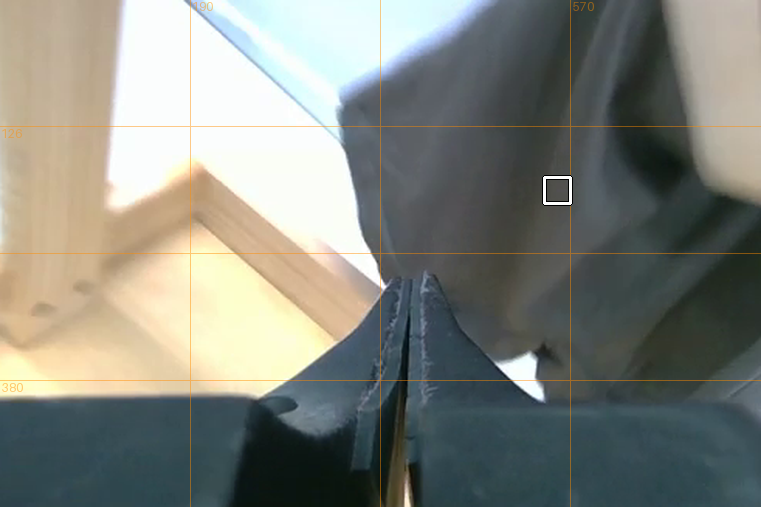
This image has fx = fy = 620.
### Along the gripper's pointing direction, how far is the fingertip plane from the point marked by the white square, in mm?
83 millimetres.

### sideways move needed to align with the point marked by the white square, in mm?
Right 54 millimetres.

